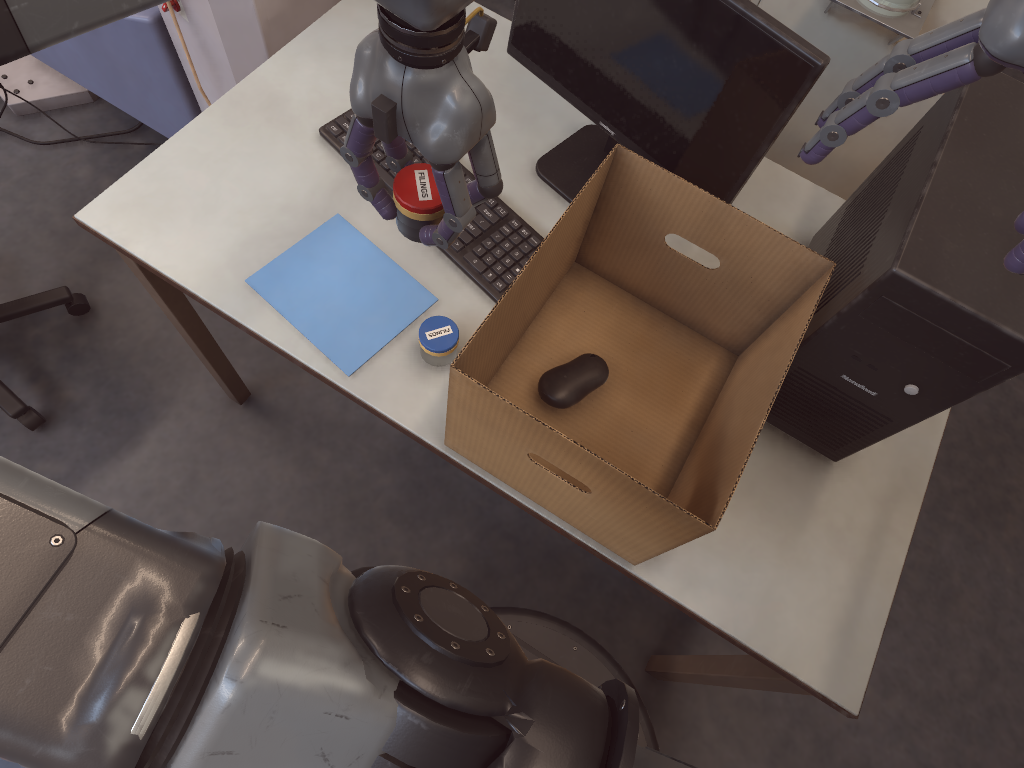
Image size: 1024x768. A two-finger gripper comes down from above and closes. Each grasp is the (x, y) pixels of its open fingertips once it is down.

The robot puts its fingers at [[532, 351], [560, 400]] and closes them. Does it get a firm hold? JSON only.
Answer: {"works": false, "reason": "finger_hits_object"}

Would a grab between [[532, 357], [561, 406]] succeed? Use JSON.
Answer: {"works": false, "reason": "finger_hits_object"}

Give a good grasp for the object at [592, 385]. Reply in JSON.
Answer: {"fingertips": [[555, 362], [587, 407]]}

